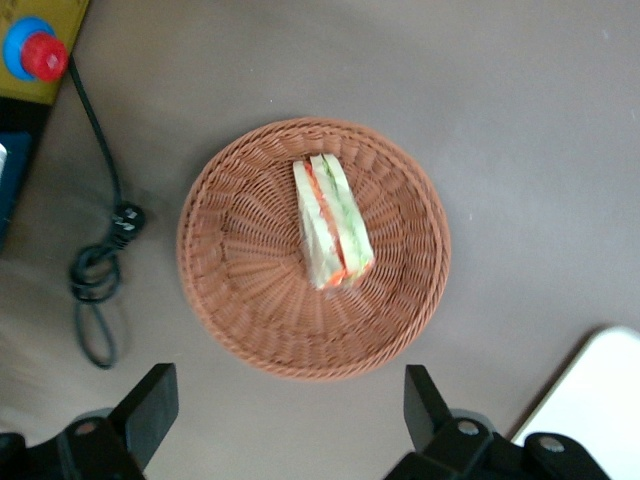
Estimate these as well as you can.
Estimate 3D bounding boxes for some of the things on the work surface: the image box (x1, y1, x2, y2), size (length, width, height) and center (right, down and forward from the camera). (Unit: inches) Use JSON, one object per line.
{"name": "black power cable", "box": [69, 57, 145, 369], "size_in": [14.3, 3.8, 0.9], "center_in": [-10.0, -0.7, 18.0]}

